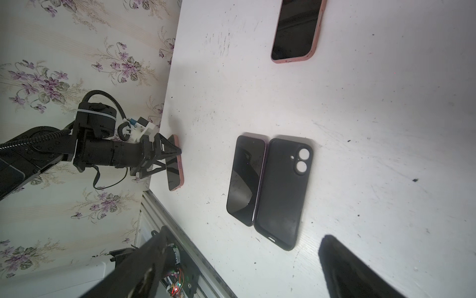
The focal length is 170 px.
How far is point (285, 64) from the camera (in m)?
0.28
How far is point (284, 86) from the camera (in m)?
0.28
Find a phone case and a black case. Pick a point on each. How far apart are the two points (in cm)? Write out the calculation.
Phone case: at (303, 58), depth ≈ 25.4 cm
Black case: at (285, 184), depth ≈ 25.9 cm
Difference in the image plane ≈ 18.2 cm
Depth difference = 25.9 − 25.4 = 0.5 cm
Straight-line distance = √(difference in the image plane² + depth difference²) = √(18.2² + 0.5²) = 18.2 cm
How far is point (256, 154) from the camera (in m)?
0.29
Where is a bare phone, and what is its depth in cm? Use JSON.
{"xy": [295, 44], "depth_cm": 26.0}
